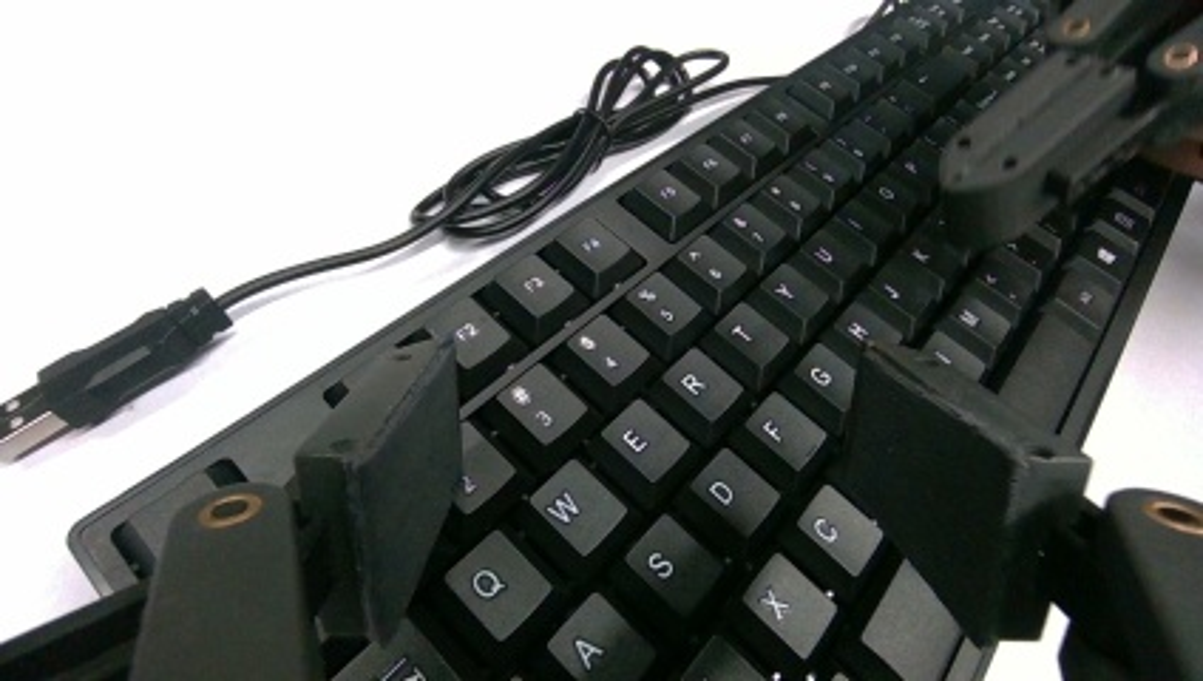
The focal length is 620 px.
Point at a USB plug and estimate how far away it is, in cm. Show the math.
Position in the image: (114, 370)
Opposite edges: (93, 348), (122, 403)
Size in pixels = √((122 - 93)² + (403 - 348)²) = 62 px
Real size ≈ 1.2 cm
Distance from the camera = focal length × real size / size in pixels = 620 × 1.2 / 62 = 12.0 cm
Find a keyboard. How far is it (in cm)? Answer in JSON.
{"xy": [662, 549], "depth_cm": 10.8}
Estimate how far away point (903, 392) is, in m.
0.080
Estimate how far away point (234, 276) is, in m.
0.150
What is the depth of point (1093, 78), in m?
0.127
